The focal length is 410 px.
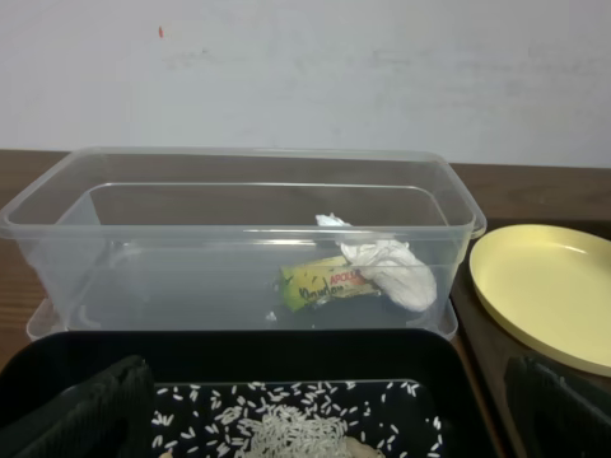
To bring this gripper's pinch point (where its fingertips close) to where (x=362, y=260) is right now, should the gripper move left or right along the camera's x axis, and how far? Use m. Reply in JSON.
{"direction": "right", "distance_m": 0.034}

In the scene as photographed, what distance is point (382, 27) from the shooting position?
51.0cm

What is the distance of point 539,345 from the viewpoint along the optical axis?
0.961 feet

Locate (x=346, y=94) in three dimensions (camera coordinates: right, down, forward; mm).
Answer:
(56, -180, 554)

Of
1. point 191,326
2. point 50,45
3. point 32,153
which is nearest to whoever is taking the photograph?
point 191,326

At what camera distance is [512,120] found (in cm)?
56.4

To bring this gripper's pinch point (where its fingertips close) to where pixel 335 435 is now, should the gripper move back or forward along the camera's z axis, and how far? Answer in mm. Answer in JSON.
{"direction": "forward", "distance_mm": 148}

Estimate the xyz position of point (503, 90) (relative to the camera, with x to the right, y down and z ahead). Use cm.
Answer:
(26.8, -18.7, 54.4)

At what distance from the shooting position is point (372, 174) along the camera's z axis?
0.370 m

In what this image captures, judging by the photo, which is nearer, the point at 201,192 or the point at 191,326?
the point at 191,326

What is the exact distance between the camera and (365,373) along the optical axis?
274mm

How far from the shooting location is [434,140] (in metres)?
0.583

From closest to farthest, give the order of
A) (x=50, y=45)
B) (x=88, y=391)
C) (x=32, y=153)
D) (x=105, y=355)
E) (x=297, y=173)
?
(x=88, y=391) < (x=105, y=355) < (x=297, y=173) < (x=50, y=45) < (x=32, y=153)

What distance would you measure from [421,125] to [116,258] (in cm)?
44.6

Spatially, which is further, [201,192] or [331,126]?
[331,126]

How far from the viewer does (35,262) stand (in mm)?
274

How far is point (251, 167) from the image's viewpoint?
371 mm

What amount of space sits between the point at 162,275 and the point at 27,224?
91mm

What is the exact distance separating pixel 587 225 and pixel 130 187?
0.480 metres

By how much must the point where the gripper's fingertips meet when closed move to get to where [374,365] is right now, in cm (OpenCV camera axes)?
(4.2, 5.7, 17.7)

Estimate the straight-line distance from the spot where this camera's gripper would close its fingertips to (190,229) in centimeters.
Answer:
18.3

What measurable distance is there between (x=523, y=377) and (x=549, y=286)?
329 millimetres

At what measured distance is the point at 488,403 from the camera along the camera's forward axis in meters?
0.263

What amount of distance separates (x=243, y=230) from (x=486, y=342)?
202mm

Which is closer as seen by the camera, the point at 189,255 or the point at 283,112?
the point at 189,255

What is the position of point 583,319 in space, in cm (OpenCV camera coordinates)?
(22.9, 7.5, 32.6)

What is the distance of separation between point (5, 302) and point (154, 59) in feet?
1.119
